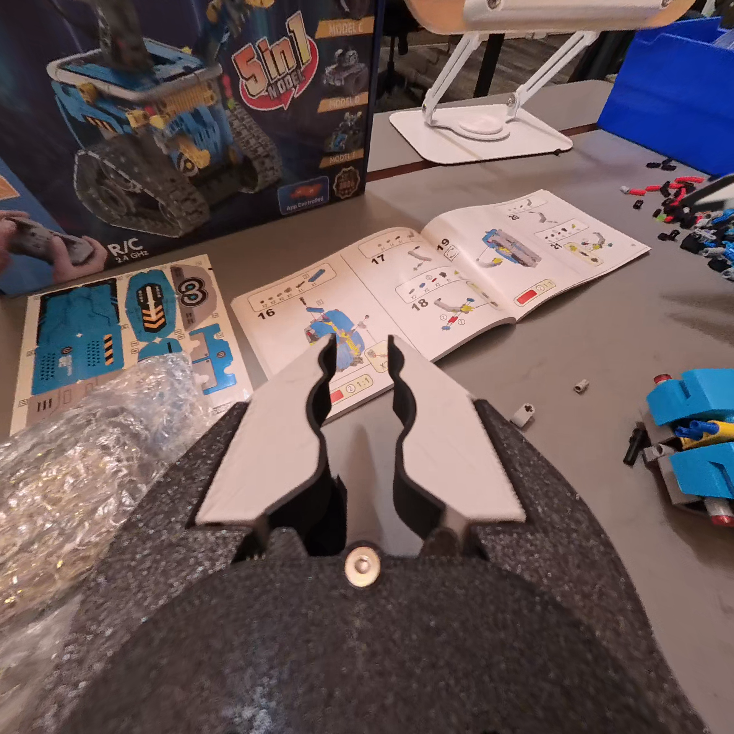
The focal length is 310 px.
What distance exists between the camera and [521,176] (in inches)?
14.74

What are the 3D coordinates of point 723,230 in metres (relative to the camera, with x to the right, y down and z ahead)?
(0.360, -0.138, 0.311)

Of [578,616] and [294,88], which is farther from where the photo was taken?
[294,88]

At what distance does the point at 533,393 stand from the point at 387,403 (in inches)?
3.87

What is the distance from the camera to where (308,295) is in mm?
240

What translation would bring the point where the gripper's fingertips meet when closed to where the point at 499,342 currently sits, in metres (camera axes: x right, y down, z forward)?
(0.099, -0.004, 0.076)

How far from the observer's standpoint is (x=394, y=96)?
2.167 metres

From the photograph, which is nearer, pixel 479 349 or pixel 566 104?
pixel 479 349

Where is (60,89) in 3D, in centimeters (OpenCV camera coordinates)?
(-16.8, -15.2, 16.9)

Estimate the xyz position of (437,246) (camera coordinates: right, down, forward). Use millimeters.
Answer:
(65, -110, 283)

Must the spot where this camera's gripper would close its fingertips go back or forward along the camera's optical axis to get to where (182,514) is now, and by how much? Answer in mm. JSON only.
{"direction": "back", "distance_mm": 89}

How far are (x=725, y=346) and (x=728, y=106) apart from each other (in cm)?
34.0

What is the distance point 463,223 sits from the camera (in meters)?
0.285

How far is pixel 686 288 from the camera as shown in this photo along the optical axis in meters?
0.271

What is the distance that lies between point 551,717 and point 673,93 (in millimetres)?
632

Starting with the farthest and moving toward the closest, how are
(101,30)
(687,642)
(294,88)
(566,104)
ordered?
(566,104) > (294,88) > (101,30) > (687,642)

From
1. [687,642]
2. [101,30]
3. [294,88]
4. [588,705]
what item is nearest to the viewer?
[588,705]

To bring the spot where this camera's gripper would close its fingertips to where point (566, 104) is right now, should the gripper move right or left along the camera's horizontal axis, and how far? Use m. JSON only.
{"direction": "right", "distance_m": 0.336}

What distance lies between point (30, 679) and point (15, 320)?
9.00 inches

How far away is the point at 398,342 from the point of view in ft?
0.415

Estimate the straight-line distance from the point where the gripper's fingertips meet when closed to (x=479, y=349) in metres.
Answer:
0.108

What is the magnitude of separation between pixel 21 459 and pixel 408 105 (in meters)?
2.681

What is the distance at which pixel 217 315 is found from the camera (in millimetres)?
233

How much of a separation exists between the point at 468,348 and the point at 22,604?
242mm

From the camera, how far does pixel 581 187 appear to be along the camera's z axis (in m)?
0.365

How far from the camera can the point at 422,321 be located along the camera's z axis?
0.219 m

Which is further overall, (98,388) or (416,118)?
(416,118)
